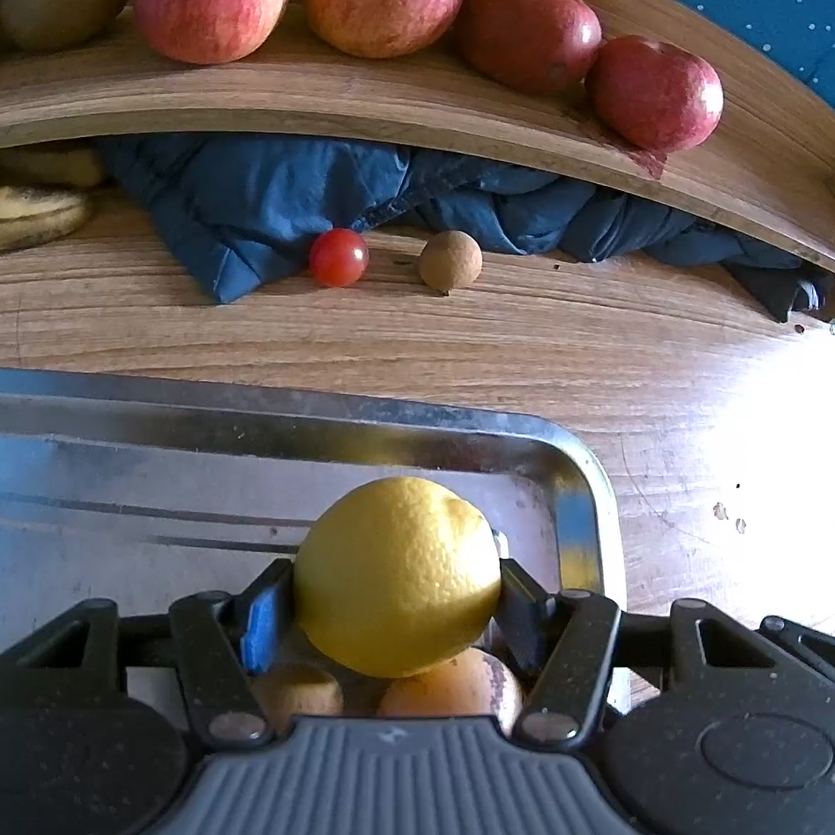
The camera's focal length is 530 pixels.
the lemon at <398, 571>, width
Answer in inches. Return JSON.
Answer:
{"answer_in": 1.9}
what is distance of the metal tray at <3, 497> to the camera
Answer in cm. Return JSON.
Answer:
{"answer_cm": 15.0}
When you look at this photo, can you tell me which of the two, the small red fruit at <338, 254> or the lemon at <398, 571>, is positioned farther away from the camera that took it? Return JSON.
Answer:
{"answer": "small red fruit"}
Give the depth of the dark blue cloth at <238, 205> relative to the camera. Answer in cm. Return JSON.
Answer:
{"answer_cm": 19.0}
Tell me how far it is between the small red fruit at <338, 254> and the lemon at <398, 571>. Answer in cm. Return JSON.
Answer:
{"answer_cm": 13.6}
